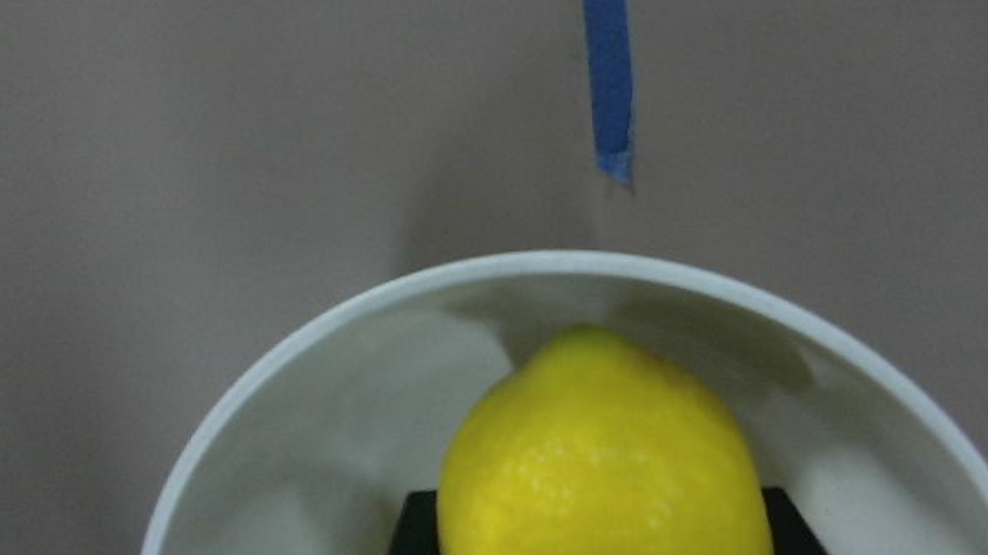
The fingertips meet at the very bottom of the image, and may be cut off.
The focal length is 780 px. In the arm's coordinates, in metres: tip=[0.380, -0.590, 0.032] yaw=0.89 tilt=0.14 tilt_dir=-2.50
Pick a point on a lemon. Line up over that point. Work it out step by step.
Lemon: at (603, 520)
Spot straight below the gripper: (594, 528)
Offset right in the picture ~ 0.003 m
Offset up in the picture ~ 0.017 m
Picture right, in the arm's axes = (cos(yaw), sin(yaw)) = (cos(0.89), sin(0.89)) = (0.629, 0.777)
Picture up, in the arm's axes = (-sin(yaw), cos(yaw)) = (-0.777, 0.629)
Move = offset right * picture right + offset up * picture up = 0.003 * (0.629, 0.777) + 0.017 * (-0.777, 0.629) = (-0.011, 0.013) m
New position = tip + move = (0.380, -0.590) + (-0.011, 0.013) = (0.369, -0.577) m
Distance to move = sqrt((-0.011)**2 + 0.013**2) = 0.017 m
Already lined up (within 0.02 m)? 0.017 < 0.02, so yes
